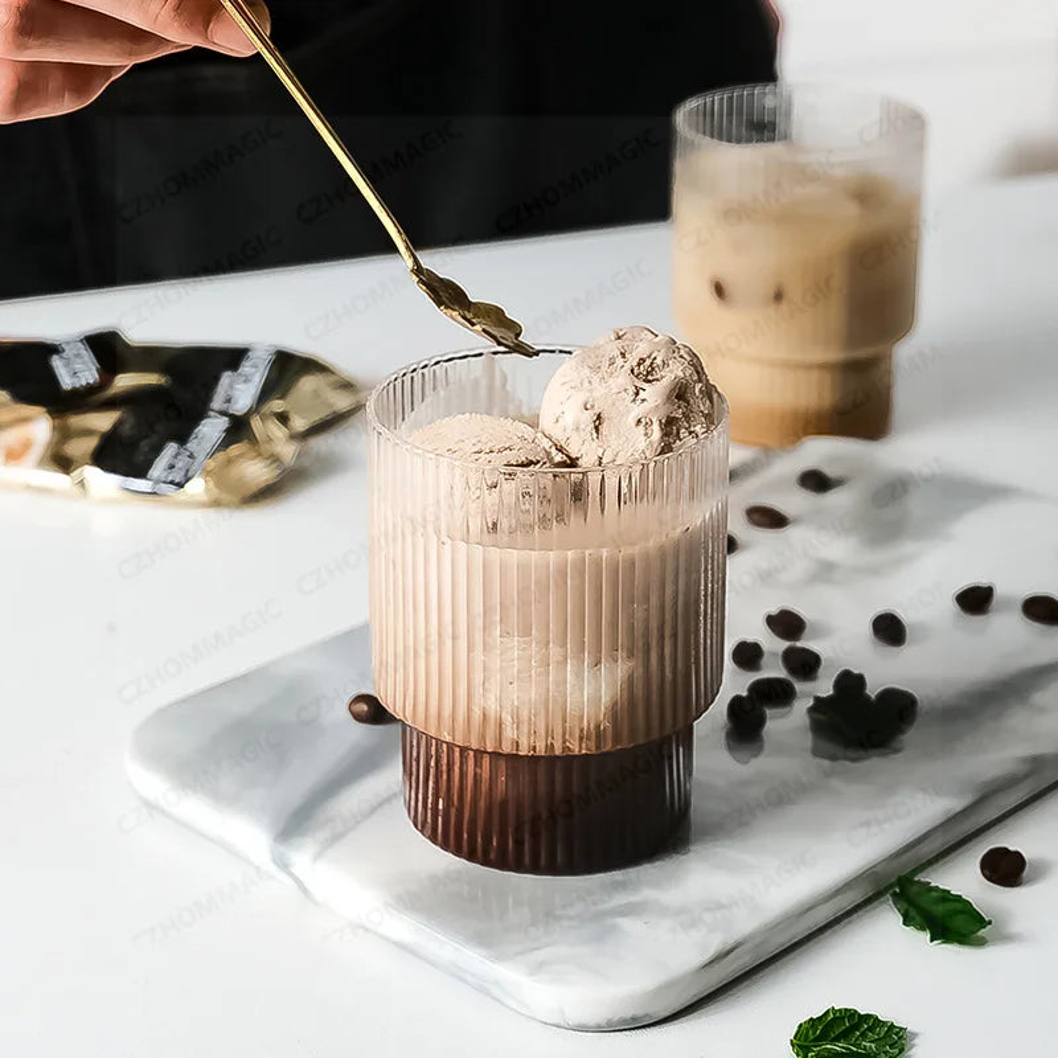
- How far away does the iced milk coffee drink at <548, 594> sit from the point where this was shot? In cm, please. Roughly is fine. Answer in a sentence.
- The iced milk coffee drink at <548, 594> appears at a camera distance of 61 centimeters.
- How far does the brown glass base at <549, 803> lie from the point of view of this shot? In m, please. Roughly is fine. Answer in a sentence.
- The camera sees the brown glass base at <549, 803> at a depth of 0.64 meters.
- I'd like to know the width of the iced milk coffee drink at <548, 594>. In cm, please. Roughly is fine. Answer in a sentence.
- From the image, the width of the iced milk coffee drink at <548, 594> is estimated at 8 centimeters.
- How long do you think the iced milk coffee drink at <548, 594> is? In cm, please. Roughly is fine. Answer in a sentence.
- Measured along its longest side, the iced milk coffee drink at <548, 594> is about 12 centimeters.
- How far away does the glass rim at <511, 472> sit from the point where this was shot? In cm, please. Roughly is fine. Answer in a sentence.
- The glass rim at <511, 472> has a depth from the camera of 60 centimeters.
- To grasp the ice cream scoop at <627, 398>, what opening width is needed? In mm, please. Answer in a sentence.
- The ice cream scoop at <627, 398> has a width of 38 millimeters.
